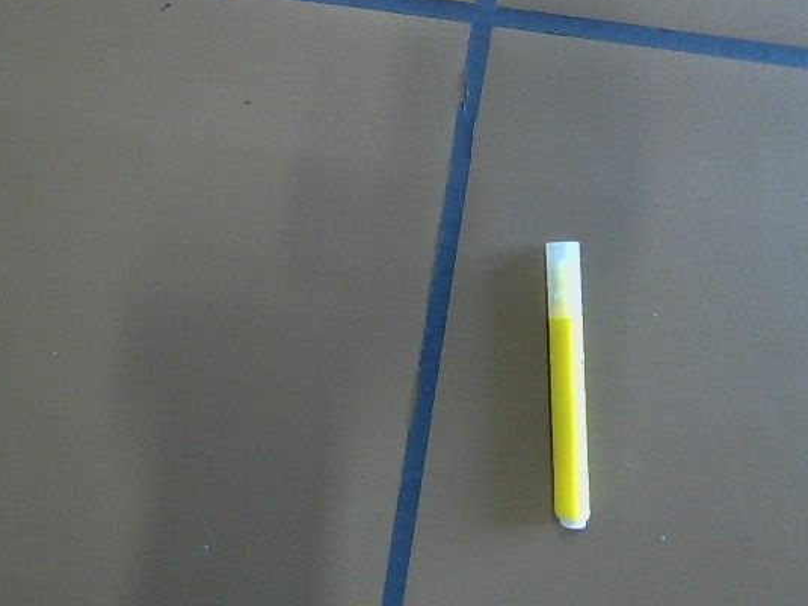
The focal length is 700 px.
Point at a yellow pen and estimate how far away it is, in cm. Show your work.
Location: (568, 393)
Edge pixels: (561, 242), (572, 528)
Size in pixels = sqrt((572 - 561)^2 + (528 - 242)^2) = 286 px
Actual size ≈ 13.4 cm
Depth = focal length * actual size / size in pixels = 700 * 13.4 / 286 = 32.8 cm
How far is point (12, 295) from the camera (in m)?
0.352
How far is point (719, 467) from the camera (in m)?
0.331
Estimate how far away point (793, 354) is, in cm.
33.1
